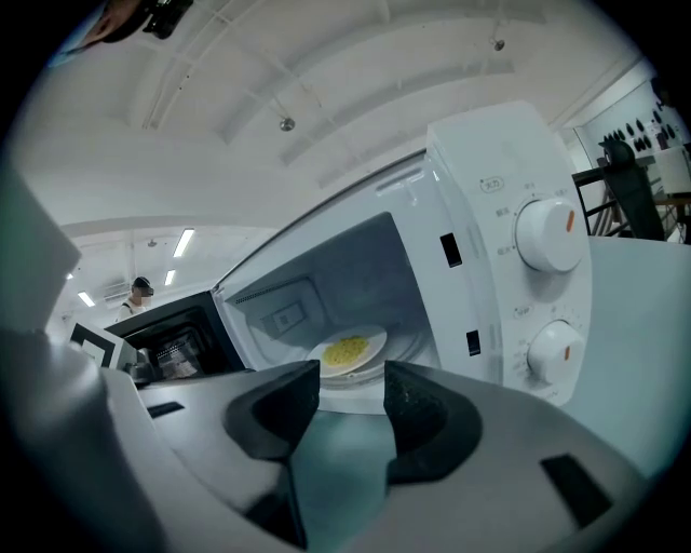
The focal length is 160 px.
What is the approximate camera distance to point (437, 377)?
0.210 ft

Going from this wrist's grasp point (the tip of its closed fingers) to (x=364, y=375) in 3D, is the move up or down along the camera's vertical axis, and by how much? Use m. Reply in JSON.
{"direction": "down", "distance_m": 0.078}

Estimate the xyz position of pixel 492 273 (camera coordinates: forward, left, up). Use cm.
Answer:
(7.4, -8.1, 0.3)

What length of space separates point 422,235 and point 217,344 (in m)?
0.319

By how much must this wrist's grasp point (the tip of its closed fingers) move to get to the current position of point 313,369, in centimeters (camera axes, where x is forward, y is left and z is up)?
(-1.4, 1.4, -0.3)

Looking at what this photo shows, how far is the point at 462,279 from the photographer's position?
0.104 meters

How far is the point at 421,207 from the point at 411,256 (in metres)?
0.036

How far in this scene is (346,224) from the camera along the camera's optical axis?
130mm

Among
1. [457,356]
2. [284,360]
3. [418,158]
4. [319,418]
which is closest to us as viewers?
[418,158]

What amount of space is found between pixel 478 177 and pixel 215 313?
0.349m

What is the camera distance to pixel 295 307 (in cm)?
41.3

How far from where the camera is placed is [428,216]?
0.346 ft

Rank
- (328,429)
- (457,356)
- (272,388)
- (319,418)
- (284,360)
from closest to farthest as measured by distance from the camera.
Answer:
(272,388) < (457,356) < (328,429) < (319,418) < (284,360)

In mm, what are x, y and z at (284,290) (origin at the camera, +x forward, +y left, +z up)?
(371, 150, -27)

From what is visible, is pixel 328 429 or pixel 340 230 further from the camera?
pixel 328 429

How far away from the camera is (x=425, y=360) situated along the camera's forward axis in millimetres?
179

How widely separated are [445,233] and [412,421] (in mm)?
117

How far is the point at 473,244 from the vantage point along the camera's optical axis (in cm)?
9.1

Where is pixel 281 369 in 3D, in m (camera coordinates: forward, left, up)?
(0.079, 0.037, -0.050)

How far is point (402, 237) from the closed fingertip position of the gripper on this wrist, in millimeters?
97

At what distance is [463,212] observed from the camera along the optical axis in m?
0.084

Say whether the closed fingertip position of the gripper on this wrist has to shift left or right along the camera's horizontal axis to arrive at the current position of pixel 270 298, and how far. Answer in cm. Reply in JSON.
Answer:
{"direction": "left", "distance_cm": 16.1}

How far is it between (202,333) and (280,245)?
0.207 meters

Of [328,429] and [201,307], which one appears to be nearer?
[328,429]

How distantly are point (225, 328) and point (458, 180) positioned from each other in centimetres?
34.0

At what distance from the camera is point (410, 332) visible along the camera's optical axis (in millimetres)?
261
